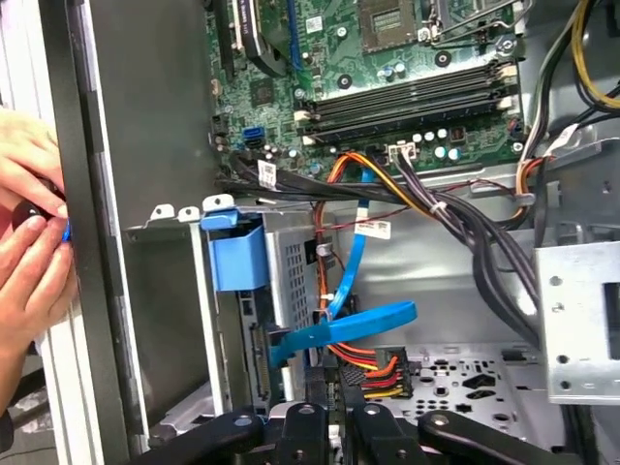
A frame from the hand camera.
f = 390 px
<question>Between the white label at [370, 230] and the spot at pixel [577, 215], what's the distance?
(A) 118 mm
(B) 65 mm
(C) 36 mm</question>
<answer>A</answer>
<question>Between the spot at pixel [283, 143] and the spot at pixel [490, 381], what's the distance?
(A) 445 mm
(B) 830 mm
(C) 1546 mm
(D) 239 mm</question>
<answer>D</answer>
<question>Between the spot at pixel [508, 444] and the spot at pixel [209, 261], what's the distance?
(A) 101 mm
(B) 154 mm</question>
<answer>B</answer>
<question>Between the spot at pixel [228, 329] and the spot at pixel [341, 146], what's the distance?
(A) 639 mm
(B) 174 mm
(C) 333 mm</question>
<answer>B</answer>
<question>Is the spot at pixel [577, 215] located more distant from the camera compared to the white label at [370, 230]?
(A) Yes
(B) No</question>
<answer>B</answer>
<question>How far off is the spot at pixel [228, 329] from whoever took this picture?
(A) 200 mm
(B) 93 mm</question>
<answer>A</answer>
